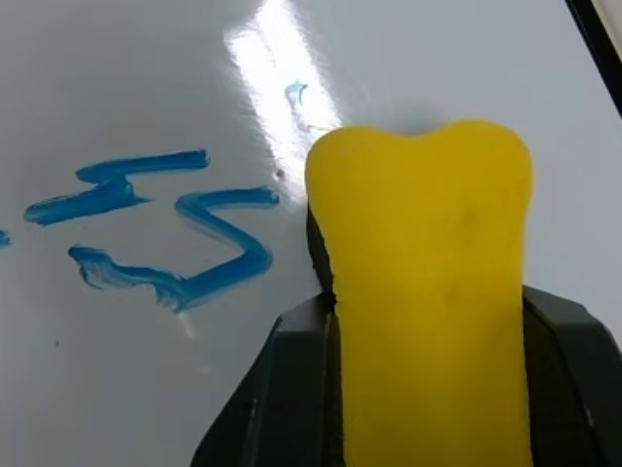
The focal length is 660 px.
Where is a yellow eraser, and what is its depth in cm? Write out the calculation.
Location: (435, 357)
Opposite edges: (342, 380), (524, 371)
Apparent size = sqrt((524 - 342)^2 + (380 - 371)^2) = 182 px
True size: about 2.4 cm
Distance = focal length * true size / apparent size = 660 * 2.4 / 182 = 8.7 cm
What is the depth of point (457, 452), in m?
0.081
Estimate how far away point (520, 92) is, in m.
0.114
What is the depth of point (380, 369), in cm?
8.4
